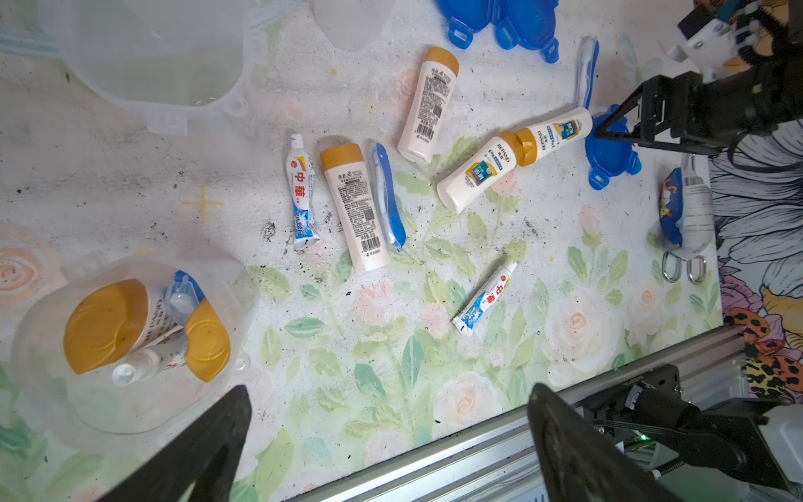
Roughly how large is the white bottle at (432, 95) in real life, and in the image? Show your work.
True span ≈ 12.4 cm
Edges: (412, 161), (446, 50)
Span in pixels = sqrt((446 - 412)^2 + (161 - 50)^2) = 116 px
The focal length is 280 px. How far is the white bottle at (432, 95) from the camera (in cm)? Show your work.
Depth = focal length * true span / span in pixels = 280 * 12.4 / 116 = 29.9 cm
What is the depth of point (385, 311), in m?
0.305
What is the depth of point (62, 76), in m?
0.224
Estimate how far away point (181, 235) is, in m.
0.247
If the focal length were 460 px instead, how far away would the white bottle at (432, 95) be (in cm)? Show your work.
Depth = focal length * true span / span in pixels = 460 * 12.4 / 116 = 49.2 cm
